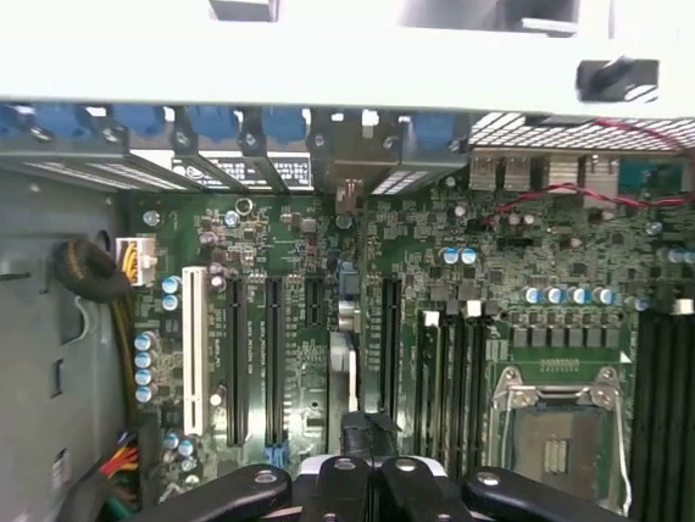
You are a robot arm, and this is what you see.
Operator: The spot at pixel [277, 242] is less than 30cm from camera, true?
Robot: Yes
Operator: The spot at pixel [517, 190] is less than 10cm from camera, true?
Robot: No
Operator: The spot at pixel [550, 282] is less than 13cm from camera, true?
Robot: No
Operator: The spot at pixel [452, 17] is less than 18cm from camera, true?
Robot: No
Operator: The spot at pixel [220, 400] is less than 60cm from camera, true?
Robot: Yes
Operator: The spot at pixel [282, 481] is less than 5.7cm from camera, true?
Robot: No
